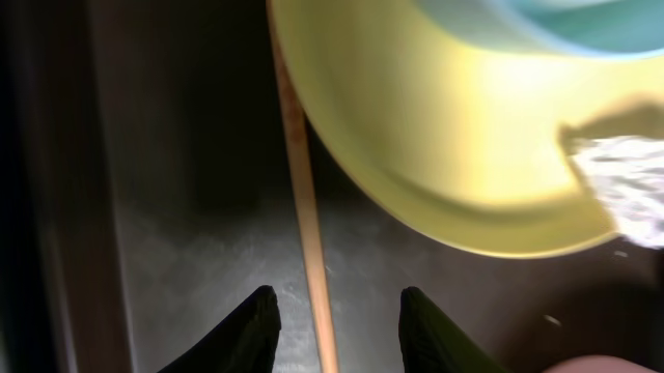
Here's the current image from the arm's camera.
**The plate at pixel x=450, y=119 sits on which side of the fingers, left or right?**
right

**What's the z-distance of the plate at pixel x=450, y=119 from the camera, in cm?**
12.9 cm

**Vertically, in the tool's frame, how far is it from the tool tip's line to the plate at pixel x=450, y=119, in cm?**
up 3.9 cm

